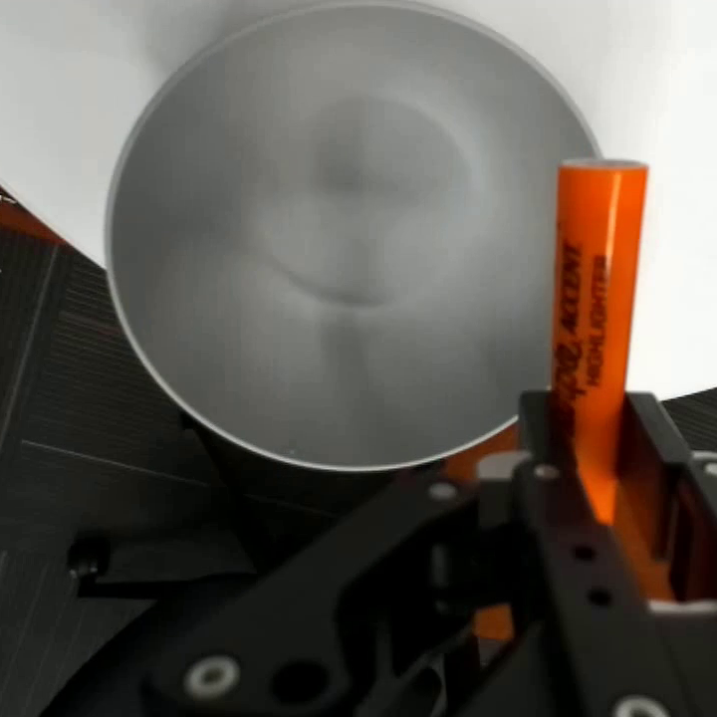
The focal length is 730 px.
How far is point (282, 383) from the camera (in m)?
0.299
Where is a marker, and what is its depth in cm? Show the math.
Position in the image: (600, 182)
Edge pixels: (553, 336), (628, 343)
Span in pixels = √((628 - 553)² + (343 - 336)²) = 75 px
True span ≈ 1.5 cm
Distance = focal length · true span / span in pixels = 730 · 1.5 / 75 = 14.6 cm
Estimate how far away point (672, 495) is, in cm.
13.5
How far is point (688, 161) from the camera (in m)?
0.330
